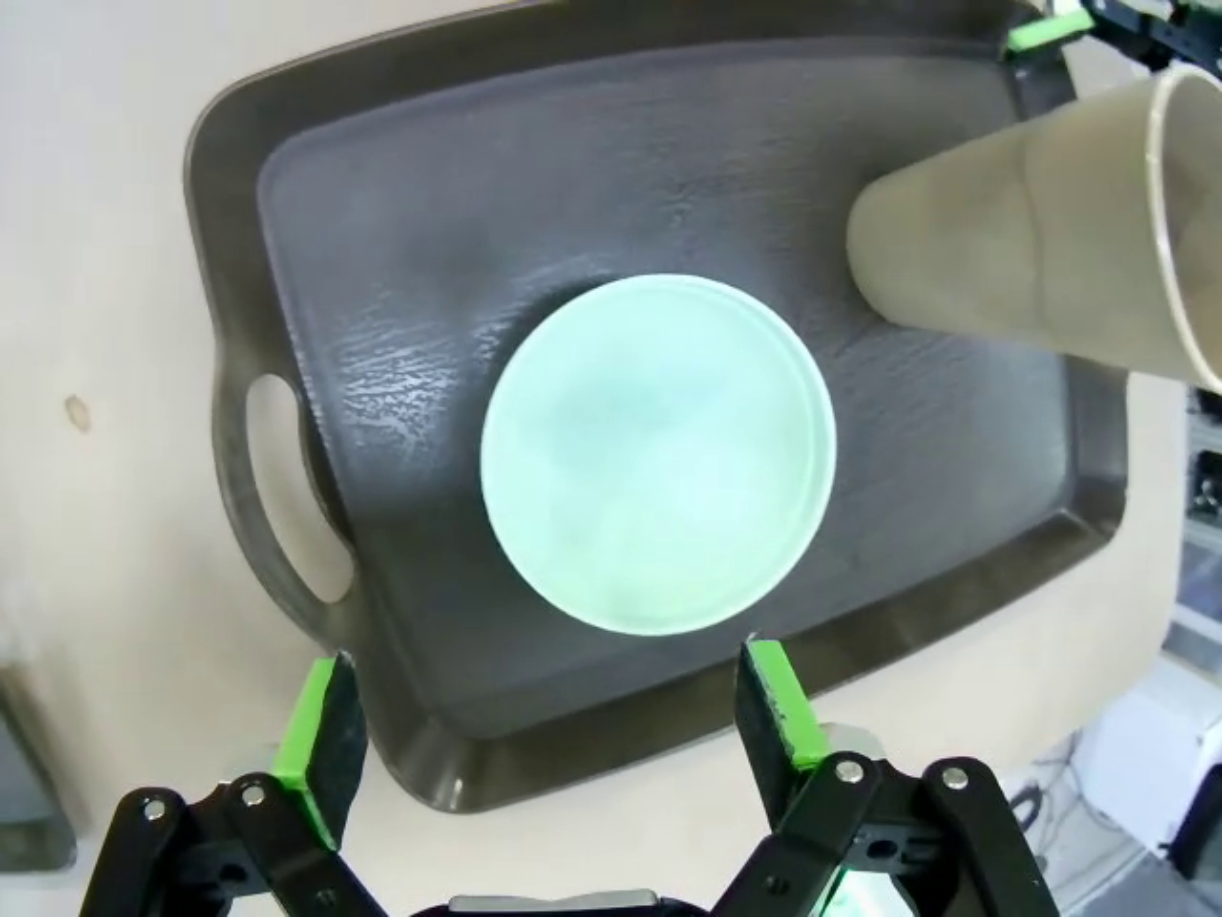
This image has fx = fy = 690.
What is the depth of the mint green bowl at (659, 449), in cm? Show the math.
Real size ≈ 11.3 cm
Edge pixels: (657, 276), (657, 637)
Size in pixels = 637 - 276 = 361 px
Distance = focal length * real size / size in pixels = 690 * 11.3 / 361 = 21.6 cm
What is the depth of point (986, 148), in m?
0.176
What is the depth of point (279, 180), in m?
0.217
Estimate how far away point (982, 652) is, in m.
0.332
